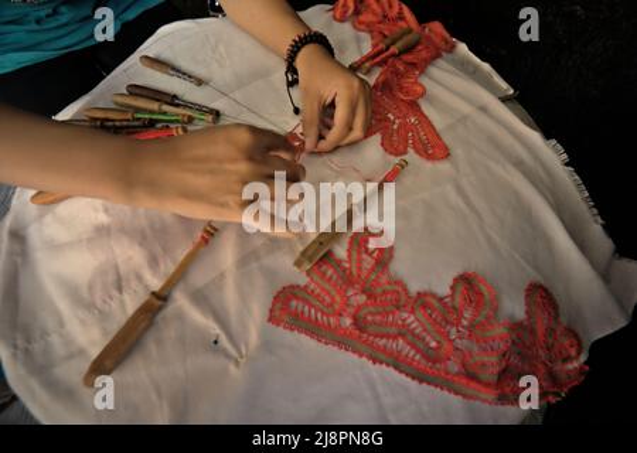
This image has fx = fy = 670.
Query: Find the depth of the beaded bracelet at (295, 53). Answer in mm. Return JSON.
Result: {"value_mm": 660}
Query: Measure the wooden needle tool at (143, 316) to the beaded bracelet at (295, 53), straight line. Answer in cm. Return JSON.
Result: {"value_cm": 29.6}
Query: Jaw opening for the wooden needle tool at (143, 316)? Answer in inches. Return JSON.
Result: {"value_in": 0.6}
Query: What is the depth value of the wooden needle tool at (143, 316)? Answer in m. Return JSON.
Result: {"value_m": 0.537}
